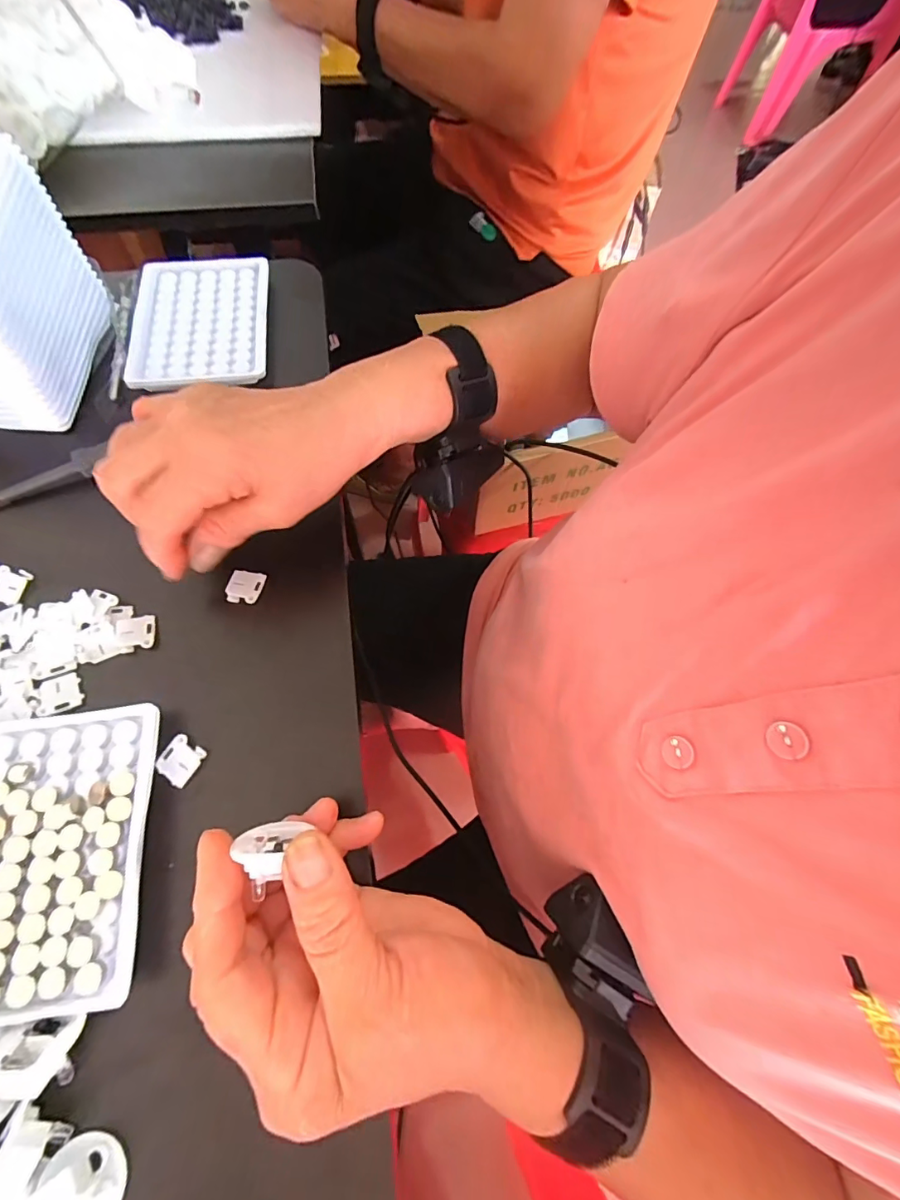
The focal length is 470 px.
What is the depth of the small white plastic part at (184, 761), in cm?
24.8
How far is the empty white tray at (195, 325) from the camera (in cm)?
36.1
